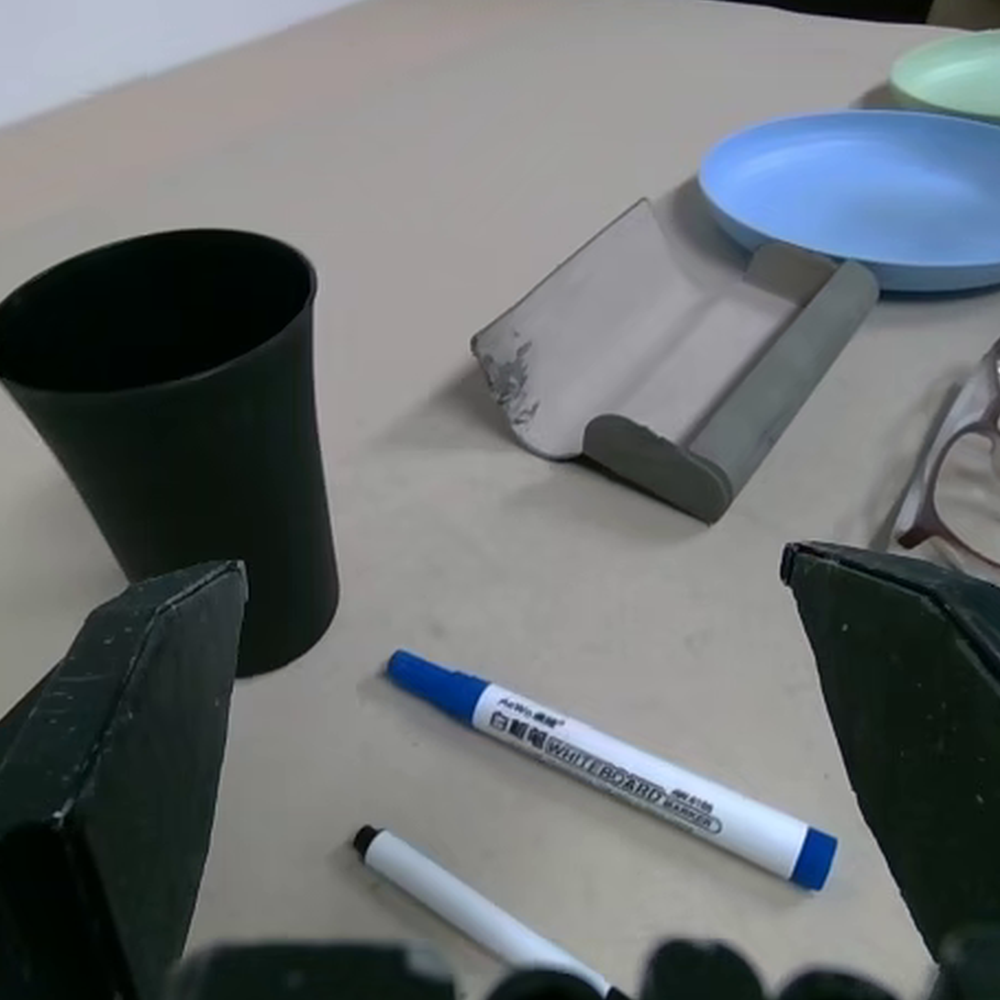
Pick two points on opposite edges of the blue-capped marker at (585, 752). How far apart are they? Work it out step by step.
Actual size ≈ 12.2 cm
Edges: (389, 660), (829, 867)
Size in pixels = √((829 − 389)² + (867 − 660)²) = 486 px
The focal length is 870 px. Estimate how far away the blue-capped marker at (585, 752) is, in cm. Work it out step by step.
Distance from the camera = focal length × actual size / size in pixels = 870 × 12.2 / 486 = 21.8 cm
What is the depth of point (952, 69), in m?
0.59
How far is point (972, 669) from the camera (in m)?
0.07
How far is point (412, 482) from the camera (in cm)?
32.0
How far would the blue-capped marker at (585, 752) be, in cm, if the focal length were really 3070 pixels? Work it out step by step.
Distance from the camera = focal length × actual size / size in pixels = 3070 × 12.2 / 486 = 77.1 cm
